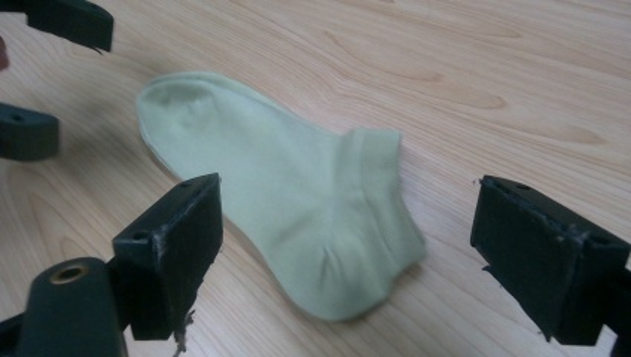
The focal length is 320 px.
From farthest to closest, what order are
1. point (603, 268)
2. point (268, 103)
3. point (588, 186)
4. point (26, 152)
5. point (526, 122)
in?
1. point (268, 103)
2. point (526, 122)
3. point (588, 186)
4. point (26, 152)
5. point (603, 268)

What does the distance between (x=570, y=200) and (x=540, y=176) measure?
0.02 metres

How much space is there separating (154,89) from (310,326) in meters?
0.18

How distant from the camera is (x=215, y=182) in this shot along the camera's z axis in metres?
0.09

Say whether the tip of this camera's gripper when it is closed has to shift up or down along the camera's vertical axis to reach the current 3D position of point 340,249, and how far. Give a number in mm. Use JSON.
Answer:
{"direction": "down", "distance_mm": 27}

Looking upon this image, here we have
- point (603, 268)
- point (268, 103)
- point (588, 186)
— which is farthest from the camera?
point (268, 103)

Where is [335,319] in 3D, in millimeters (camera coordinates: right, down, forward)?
(9, 60, 137)

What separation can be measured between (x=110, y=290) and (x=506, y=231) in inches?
3.51

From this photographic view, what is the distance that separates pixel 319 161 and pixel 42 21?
17.1 cm

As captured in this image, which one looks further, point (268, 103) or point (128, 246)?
point (268, 103)

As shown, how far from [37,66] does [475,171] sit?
0.37m

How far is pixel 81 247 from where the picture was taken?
185 millimetres

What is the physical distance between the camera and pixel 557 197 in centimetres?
15.8

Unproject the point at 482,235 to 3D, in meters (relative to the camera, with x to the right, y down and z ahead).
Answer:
(0.048, 0.016, 0.092)

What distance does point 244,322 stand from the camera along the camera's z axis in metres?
0.15

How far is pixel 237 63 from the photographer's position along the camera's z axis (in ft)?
0.82

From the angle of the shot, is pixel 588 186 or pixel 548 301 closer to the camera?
pixel 548 301

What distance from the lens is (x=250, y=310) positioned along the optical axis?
0.15 meters

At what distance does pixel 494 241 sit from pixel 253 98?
16.9 cm

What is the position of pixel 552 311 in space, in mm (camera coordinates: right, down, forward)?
(51, 29, 69)

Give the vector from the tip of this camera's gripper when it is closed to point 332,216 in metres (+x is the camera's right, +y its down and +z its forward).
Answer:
(0.000, 0.012, 0.048)

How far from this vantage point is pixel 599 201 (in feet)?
0.51

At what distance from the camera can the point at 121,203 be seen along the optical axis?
197 mm

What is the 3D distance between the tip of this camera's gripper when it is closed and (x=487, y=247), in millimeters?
47

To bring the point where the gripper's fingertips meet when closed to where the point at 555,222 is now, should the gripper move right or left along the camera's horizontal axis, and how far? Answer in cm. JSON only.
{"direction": "right", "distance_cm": 4.2}

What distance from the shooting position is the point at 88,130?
0.24m

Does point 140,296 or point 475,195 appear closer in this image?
point 140,296
